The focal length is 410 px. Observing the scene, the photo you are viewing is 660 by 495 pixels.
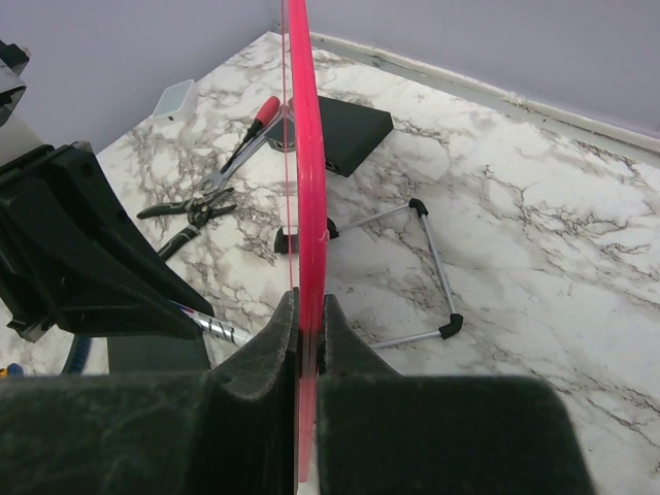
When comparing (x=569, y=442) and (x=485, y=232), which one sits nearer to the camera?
(x=569, y=442)

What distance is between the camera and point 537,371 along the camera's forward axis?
311mm

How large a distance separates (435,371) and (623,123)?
1.103 feet

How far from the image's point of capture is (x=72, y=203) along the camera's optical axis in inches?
8.63

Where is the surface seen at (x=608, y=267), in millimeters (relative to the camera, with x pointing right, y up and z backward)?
(234, -14, -339)

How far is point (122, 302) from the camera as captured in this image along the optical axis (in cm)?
23.4

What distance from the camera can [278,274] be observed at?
45.6cm

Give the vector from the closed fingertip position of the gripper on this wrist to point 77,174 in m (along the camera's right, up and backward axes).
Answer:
(-0.132, 0.060, -0.066)

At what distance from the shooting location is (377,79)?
0.618 meters

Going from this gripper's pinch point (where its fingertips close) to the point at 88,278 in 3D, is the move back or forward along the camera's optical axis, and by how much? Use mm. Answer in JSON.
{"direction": "forward", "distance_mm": 75}

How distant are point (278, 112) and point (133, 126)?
38.7 centimetres

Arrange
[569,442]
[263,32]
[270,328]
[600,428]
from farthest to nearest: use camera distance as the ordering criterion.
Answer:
[263,32] > [600,428] > [270,328] > [569,442]

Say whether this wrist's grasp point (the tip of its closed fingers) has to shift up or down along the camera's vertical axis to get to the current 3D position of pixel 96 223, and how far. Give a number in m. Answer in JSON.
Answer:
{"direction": "up", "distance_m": 0.035}

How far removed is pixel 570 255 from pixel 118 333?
14.34 inches

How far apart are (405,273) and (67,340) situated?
436 mm

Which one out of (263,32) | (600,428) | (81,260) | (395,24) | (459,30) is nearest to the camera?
(81,260)

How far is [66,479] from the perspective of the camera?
1.16 inches

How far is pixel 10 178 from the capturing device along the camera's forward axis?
0.194 meters

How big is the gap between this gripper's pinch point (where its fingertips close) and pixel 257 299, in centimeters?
30.9

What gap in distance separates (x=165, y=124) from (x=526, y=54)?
62.6 cm

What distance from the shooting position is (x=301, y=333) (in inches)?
4.60

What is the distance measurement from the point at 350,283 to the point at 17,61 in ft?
1.016

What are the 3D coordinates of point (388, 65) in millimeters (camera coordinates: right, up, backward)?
(89, 298, -648)

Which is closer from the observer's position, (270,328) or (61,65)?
(270,328)

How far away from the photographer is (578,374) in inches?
11.84

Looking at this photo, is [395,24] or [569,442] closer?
[569,442]

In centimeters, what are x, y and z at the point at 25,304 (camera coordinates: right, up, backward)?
(-17.5, -3.1, -22.6)
